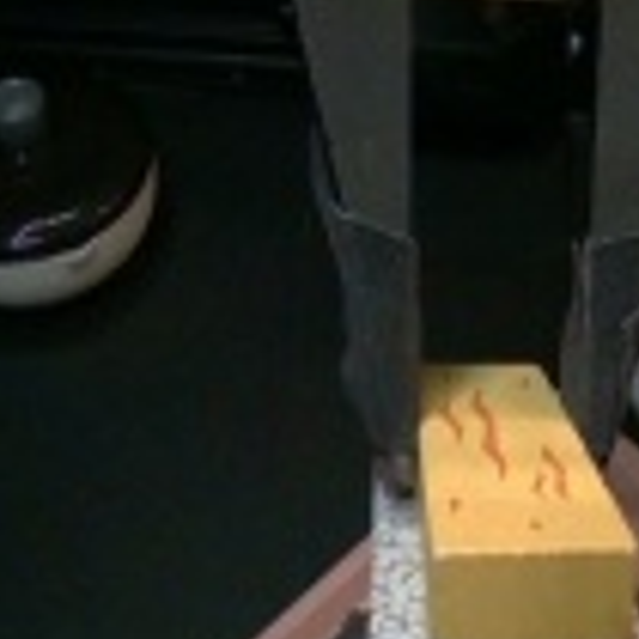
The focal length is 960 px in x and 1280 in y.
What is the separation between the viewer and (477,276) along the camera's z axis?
49.3 cm

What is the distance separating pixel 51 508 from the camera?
0.425 meters

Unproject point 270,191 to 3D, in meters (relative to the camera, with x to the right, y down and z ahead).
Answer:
(-0.024, -0.051, 0.539)

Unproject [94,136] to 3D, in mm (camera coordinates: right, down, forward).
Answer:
(-107, -65, 502)

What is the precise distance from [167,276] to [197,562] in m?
0.138

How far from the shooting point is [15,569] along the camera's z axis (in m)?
0.408

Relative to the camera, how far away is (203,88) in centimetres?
59.6

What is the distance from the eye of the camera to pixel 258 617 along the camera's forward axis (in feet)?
1.268

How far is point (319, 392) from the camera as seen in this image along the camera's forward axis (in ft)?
1.488

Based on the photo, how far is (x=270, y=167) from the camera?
550 mm

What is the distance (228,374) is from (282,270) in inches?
2.32

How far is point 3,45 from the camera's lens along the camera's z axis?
24.24 inches

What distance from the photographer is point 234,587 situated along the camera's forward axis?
39.5cm

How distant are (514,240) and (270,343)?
137mm

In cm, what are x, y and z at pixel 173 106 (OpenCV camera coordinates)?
(-8.1, -9.0, 58.6)

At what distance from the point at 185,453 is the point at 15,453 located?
7.4 cm
